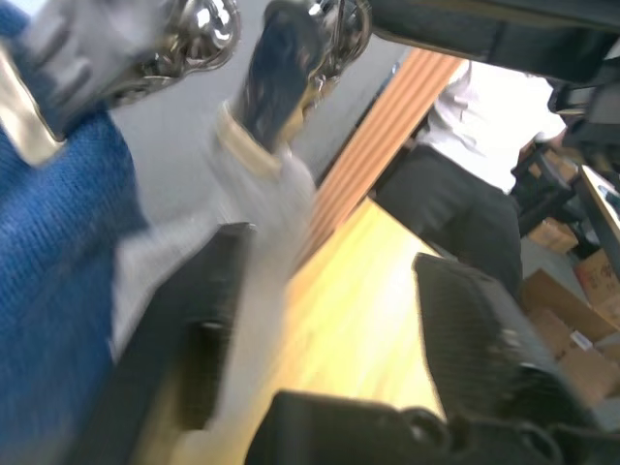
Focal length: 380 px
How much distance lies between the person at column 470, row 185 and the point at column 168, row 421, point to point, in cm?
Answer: 101.3
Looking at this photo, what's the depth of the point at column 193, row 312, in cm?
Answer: 6.7
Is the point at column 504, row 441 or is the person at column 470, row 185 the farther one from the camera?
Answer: person at column 470, row 185
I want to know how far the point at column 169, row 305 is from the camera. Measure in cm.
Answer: 6.7
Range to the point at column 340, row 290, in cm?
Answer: 37.3
